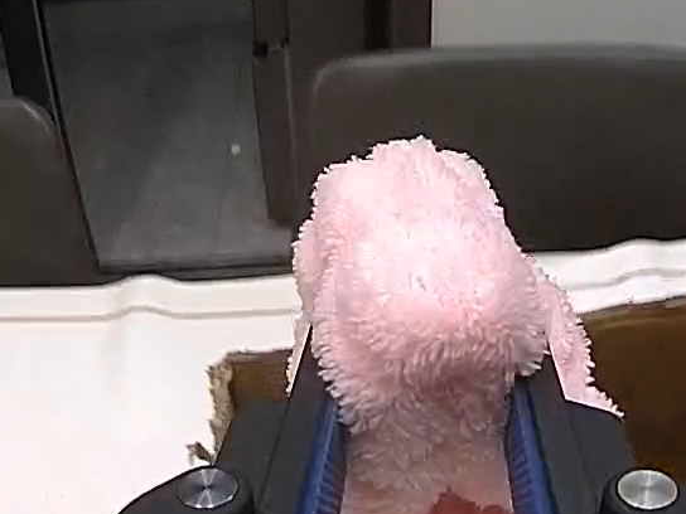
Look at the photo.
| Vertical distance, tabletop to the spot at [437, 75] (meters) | 0.103 |
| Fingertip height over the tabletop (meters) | 0.246 |
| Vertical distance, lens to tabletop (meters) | 0.340 |
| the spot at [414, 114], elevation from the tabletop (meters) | 0.077 |
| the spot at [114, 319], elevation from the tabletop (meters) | 0.000 |
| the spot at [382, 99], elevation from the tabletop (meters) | 0.089 |
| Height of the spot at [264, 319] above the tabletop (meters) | 0.000 |
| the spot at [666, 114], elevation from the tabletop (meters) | 0.069 |
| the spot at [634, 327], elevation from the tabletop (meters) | 0.142 |
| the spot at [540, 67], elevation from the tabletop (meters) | 0.104 |
